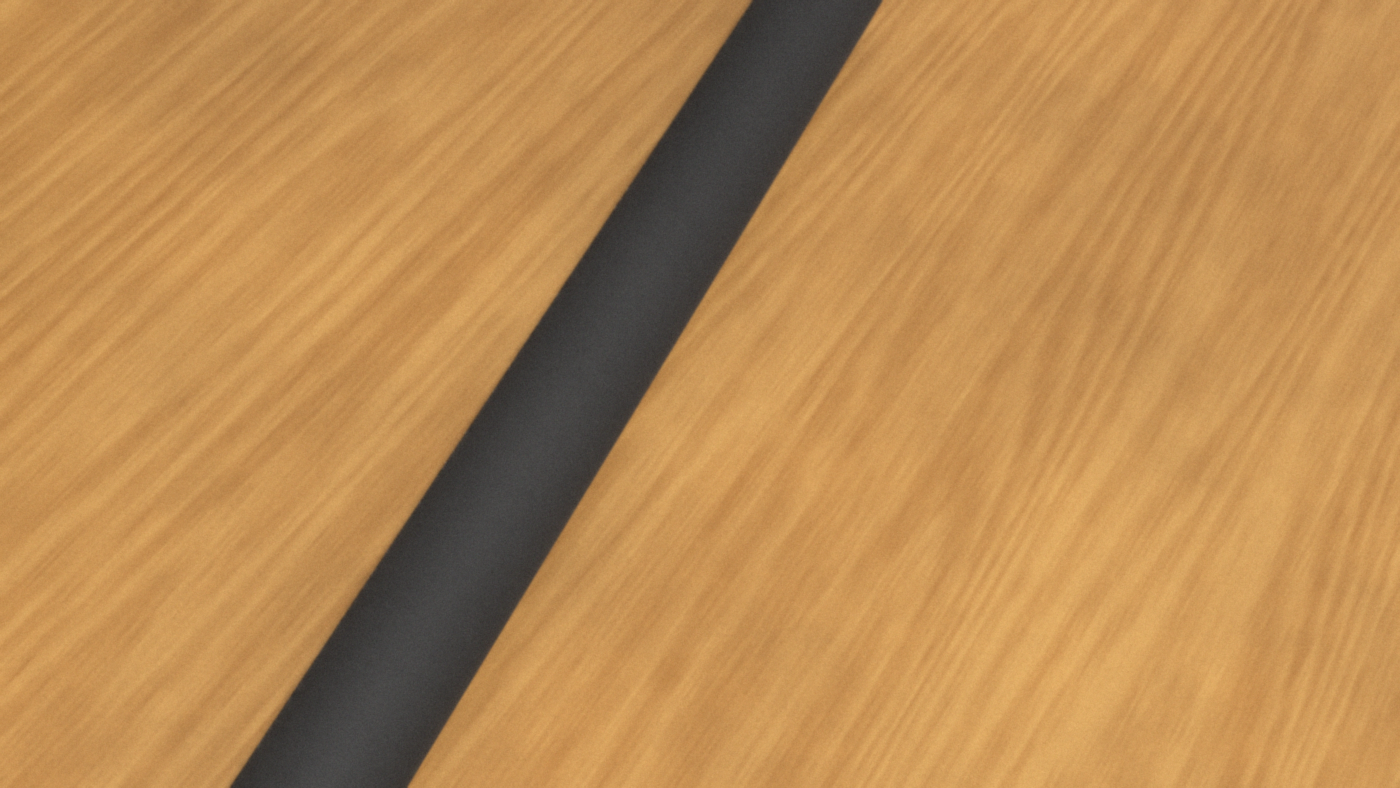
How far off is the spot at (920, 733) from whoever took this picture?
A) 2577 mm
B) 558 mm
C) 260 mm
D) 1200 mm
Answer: B
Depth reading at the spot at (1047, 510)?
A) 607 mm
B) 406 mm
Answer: A
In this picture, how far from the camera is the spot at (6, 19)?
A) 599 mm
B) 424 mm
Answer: A
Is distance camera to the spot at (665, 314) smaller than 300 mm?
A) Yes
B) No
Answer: B
